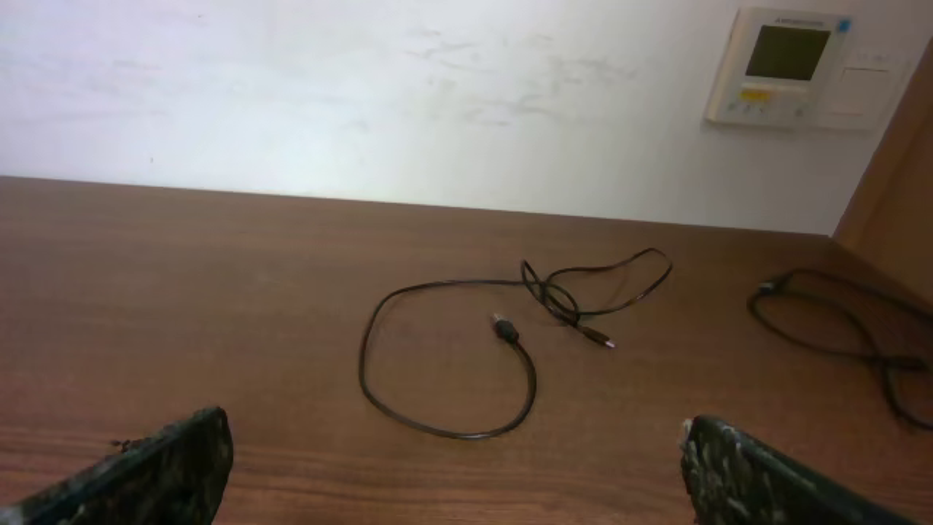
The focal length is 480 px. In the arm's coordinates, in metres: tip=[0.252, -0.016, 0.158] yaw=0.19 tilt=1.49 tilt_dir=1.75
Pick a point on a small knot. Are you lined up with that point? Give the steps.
Small knot: pixel (550, 296)
Where the gripper would land if lowered straight down: below the image
Gap right in the image: about 0.097 m
Gap up in the image: about 0.316 m
Image right, in the arm's axes = (cos(yaw), sin(yaw)) = (cos(0.19), sin(0.19)) = (0.982, 0.189)
Image up, in the arm's axes = (-sin(yaw), cos(yaw)) = (-0.189, 0.982)
Move = gap right * image right + gap up * image up = 0.097 * (0.982, 0.189) + 0.316 * (-0.189, 0.982) = (0.036, 0.329) m
Goal = tip + move = (0.252, -0.016) + (0.036, 0.329) = (0.288, 0.313) m
Distance to move = sqrt(0.036^2 + 0.329^2) = 0.331 m
Lined up (within 0.02 m)? 0.331 >= 0.02, so no
